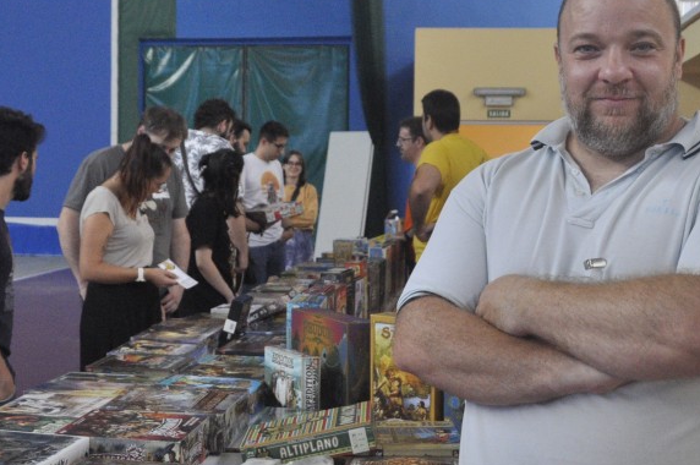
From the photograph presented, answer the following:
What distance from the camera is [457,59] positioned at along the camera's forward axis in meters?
9.22

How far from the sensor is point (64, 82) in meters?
12.2

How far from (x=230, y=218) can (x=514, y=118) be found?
185 inches

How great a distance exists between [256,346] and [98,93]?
9499 millimetres

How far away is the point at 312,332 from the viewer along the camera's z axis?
2.76 m

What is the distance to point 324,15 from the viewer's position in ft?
38.1

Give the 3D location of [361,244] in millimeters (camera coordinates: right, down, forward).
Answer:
(65, 67, 5628)

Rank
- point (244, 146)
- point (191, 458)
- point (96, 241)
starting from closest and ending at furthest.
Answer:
point (191, 458) < point (96, 241) < point (244, 146)

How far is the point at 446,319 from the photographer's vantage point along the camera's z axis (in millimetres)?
1442

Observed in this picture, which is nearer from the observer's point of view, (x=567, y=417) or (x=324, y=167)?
(x=567, y=417)

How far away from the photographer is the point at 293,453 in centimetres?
221

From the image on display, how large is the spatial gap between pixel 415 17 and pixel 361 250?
6.35m

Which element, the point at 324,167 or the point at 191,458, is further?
the point at 324,167

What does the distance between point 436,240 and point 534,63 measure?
7.86 m

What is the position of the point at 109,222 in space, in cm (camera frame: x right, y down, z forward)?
(-87, -4, 346)

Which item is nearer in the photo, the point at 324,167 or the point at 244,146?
the point at 244,146

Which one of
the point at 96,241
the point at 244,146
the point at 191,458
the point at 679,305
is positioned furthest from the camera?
the point at 244,146

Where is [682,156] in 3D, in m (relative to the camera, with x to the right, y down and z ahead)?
(0.48, -0.11, 1.42)

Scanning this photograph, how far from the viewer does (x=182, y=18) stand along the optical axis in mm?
11856

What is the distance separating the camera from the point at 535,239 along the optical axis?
1.44m

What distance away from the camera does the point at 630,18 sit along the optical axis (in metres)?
1.41

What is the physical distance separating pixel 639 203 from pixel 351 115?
10.2 meters

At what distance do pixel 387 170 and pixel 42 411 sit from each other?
8.71 m
